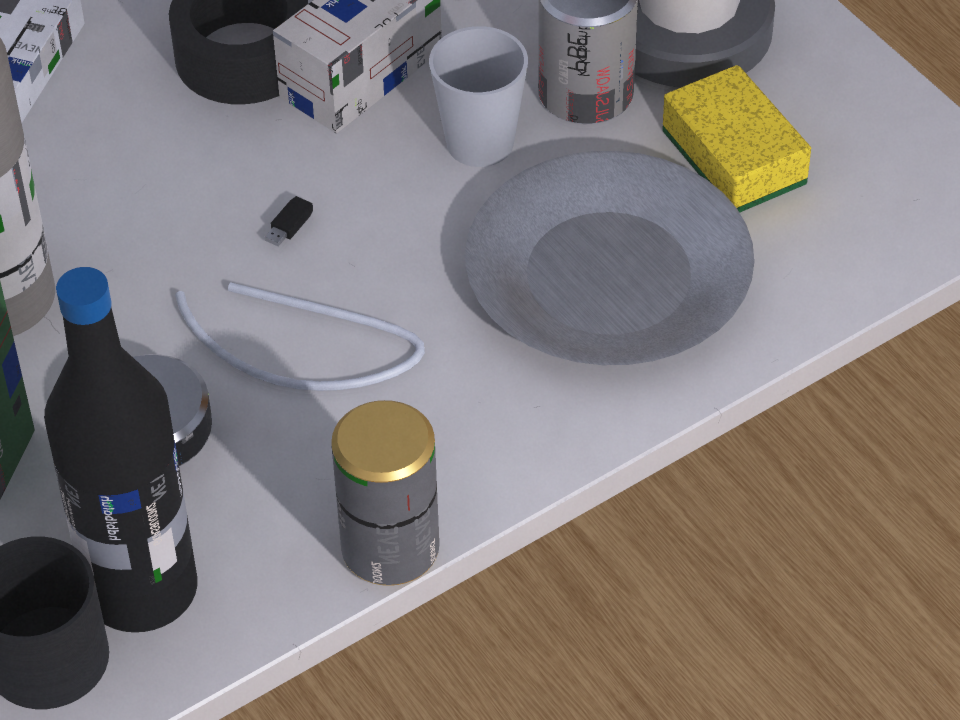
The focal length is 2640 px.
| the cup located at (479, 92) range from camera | 193 cm |
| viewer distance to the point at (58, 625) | 174 cm |
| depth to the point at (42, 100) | 206 cm |
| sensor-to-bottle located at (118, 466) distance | 160 cm |
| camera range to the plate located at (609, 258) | 194 cm |
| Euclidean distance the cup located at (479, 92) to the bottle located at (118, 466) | 47 cm |
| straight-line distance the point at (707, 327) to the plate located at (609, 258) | 11 cm |
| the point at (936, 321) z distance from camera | 313 cm |
